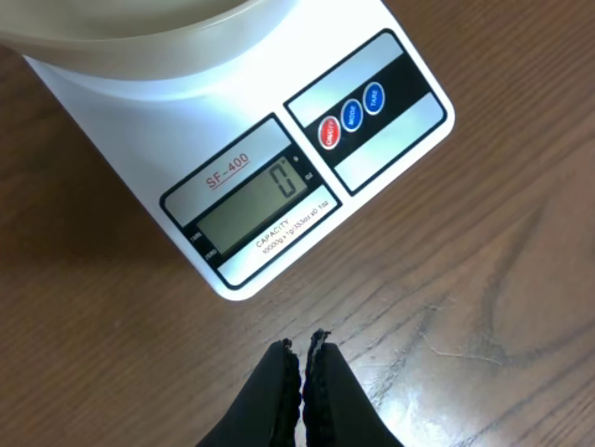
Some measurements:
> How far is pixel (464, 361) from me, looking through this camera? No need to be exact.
approximately 21 cm
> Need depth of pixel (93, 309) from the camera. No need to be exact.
approximately 20 cm
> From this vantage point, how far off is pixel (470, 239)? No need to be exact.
approximately 22 cm
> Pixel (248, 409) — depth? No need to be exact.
approximately 6 cm
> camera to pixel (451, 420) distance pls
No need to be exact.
approximately 21 cm
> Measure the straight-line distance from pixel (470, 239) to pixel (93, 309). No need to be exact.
approximately 20 cm
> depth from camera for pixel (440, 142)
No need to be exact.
approximately 22 cm
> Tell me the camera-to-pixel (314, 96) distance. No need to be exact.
approximately 19 cm
